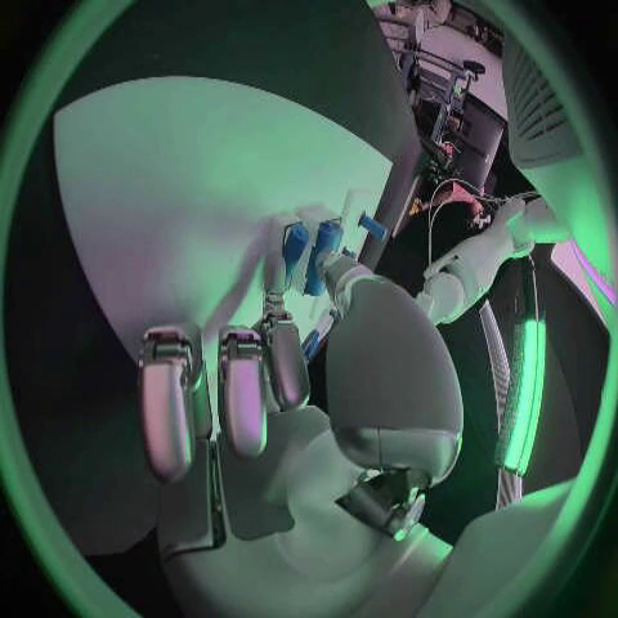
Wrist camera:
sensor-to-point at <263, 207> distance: 10.6 cm.
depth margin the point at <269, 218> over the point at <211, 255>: 2.2 cm.
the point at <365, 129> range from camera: 14.3 cm.
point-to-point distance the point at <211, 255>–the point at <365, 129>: 18.5 cm.
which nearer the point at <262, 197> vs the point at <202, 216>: The point at <202, 216>.
